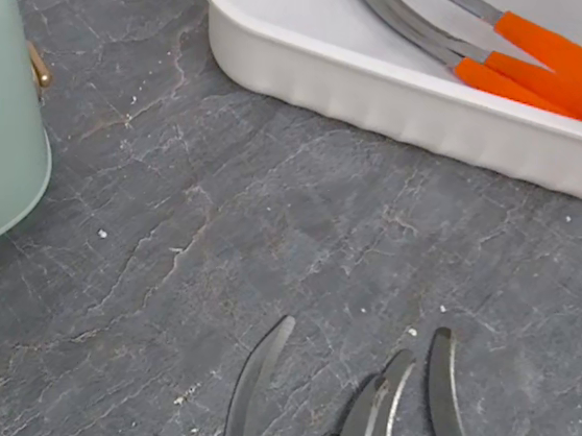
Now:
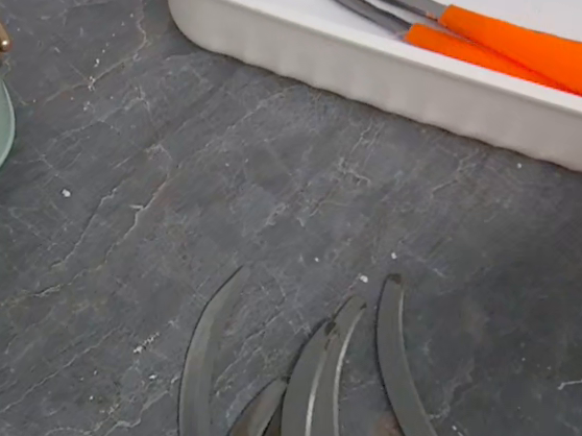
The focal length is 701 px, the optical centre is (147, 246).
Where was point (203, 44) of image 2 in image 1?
[245, 83]
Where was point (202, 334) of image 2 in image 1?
[246, 386]
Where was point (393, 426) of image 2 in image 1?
out of view
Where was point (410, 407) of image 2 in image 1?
out of view
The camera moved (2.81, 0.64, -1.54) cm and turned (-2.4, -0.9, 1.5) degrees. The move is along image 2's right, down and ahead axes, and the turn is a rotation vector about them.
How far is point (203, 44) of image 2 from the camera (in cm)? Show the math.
Same point in image 1: (245, 83)
Lens distortion: small, but non-square pixels can throw off triangulation
Estimated depth: about 44.4 cm
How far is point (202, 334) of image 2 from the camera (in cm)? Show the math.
Same point in image 1: (246, 386)
Lens distortion: small, but non-square pixels can throw off triangulation
Estimated depth: about 37.9 cm
